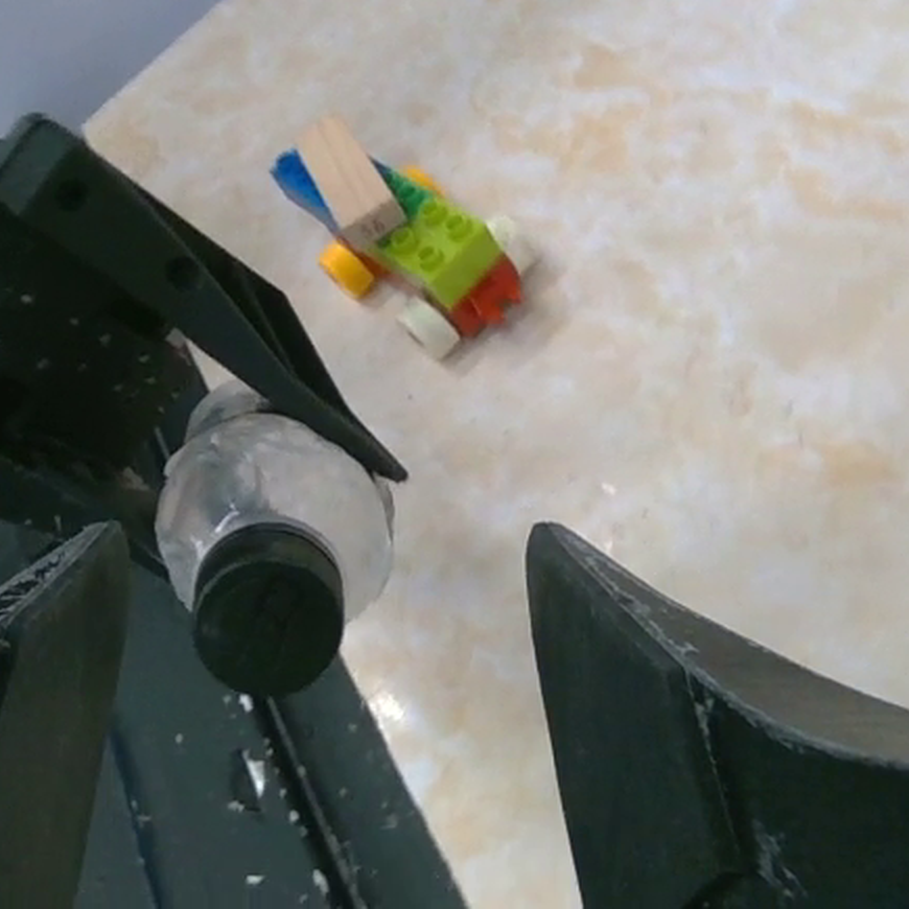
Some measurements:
**Question:** Is the miss distance between the gripper's straight path and the black cap located at column 270, row 615 at most 1.4 cm? Yes or no?
**Answer:** no

**Question:** Would you say the claw sits to the left of the bottle? Yes or no?
**Answer:** no

**Question:** Relative to where the wooden block located at column 368, row 214 is, is the black cap located at column 270, row 615 closer to the lens or farther from it?
**Answer:** closer

